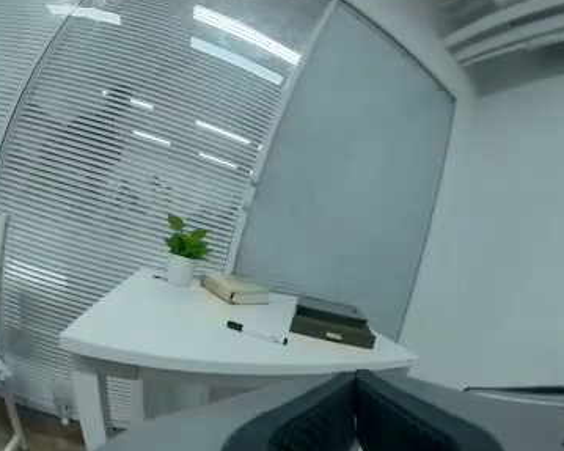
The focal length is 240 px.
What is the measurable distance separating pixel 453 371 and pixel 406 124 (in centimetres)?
149.5

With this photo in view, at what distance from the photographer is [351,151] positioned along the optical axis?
44.58 inches

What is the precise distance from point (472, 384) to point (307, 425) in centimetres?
145.0

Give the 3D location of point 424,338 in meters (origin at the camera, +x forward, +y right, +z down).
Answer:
(1.142, 0.841, 0.685)

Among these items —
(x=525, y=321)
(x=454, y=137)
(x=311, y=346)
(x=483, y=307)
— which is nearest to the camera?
(x=311, y=346)

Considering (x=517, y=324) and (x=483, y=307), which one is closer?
(x=517, y=324)

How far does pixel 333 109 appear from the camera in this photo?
1100mm

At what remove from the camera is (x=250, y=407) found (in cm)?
7.0

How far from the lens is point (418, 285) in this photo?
125.2cm

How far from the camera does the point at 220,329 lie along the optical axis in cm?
50.0

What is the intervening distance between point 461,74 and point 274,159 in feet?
5.59

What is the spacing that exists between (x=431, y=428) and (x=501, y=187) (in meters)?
1.65

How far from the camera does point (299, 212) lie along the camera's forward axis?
1057 millimetres

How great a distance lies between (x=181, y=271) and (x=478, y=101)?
7.391 feet

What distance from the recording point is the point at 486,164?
119.0 cm

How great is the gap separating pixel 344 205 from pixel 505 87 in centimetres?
169.0

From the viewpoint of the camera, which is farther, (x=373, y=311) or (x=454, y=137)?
(x=454, y=137)

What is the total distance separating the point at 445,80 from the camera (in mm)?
1333

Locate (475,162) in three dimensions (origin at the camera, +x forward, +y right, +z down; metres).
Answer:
(1.267, 1.275, -0.494)

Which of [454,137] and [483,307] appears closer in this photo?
[483,307]

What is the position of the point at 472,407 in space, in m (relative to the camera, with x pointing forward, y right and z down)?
(0.046, 0.059, 0.060)

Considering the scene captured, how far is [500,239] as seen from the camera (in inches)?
37.95

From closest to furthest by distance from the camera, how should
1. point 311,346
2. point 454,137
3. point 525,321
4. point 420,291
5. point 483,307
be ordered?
point 311,346, point 525,321, point 483,307, point 420,291, point 454,137
